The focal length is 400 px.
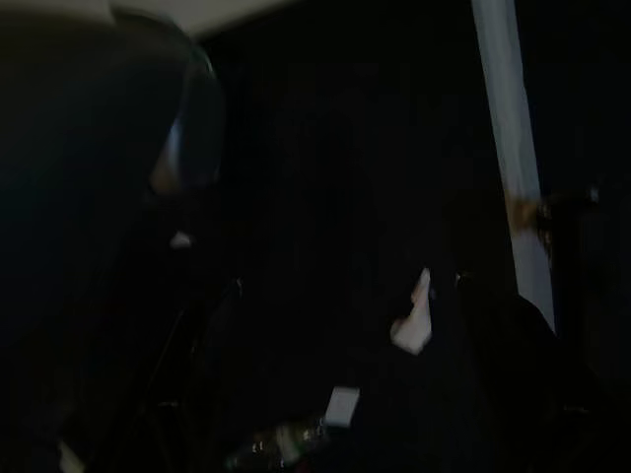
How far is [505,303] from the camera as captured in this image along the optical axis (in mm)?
84

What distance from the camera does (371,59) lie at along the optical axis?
0.550 m

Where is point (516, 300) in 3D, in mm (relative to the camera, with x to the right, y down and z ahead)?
(43, 15, 86)

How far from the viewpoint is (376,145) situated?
0.559 meters

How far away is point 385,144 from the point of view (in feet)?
1.835

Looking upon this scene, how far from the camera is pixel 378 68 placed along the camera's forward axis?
1.812 ft

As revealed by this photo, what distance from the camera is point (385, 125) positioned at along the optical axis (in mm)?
557

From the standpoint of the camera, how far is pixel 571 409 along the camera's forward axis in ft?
0.214

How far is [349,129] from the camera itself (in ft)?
1.824

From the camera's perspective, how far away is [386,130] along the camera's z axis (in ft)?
1.830
